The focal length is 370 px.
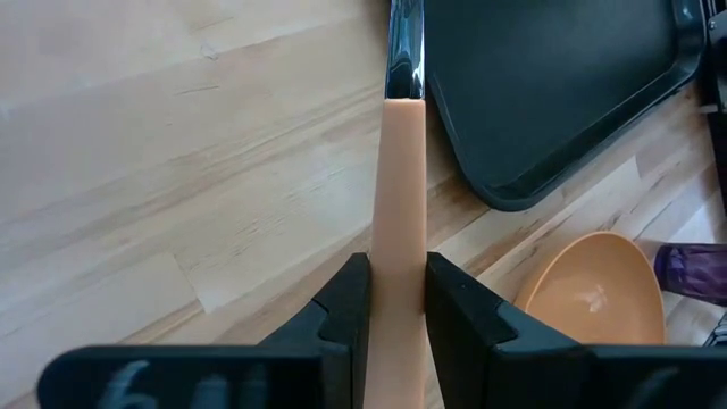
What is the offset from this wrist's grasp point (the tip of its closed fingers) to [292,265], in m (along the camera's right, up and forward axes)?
(-0.057, -0.018, 0.127)

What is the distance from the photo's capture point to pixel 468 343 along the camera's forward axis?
72 millimetres

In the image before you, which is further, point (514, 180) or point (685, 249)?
point (685, 249)

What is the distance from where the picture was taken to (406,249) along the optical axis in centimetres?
9.6

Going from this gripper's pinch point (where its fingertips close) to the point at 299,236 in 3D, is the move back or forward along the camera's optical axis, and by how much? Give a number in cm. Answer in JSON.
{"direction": "forward", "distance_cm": 12.8}

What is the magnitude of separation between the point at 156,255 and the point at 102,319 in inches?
1.60

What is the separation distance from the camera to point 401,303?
9.6cm

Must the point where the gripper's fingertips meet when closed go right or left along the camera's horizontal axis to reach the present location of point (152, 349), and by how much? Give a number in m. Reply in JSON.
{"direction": "left", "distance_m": 0.031}

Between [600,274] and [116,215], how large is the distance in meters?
0.435

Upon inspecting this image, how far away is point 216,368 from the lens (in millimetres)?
36

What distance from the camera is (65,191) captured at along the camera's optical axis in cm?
18.0

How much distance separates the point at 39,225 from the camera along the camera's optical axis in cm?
17.6

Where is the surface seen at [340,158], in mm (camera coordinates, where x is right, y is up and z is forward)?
(-17, 34, 250)

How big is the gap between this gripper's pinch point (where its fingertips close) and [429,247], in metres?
0.184

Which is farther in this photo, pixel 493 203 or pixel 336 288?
pixel 493 203

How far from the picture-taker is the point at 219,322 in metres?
0.216

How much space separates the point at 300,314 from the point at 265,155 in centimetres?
17.3

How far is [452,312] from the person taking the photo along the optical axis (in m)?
0.080

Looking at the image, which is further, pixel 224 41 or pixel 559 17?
pixel 559 17

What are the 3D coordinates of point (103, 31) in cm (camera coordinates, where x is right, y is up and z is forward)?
(-13.4, 9.1, 18.6)

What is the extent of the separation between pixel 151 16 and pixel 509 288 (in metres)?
0.334

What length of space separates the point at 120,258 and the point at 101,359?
0.616 ft

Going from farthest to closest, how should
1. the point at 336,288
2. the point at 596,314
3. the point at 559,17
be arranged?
the point at 596,314 > the point at 559,17 > the point at 336,288

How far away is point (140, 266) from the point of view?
7.73 inches

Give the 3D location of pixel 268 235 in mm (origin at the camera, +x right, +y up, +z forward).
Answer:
(-61, -17, 229)

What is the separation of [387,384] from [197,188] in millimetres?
162

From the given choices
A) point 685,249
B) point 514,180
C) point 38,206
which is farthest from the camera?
point 685,249
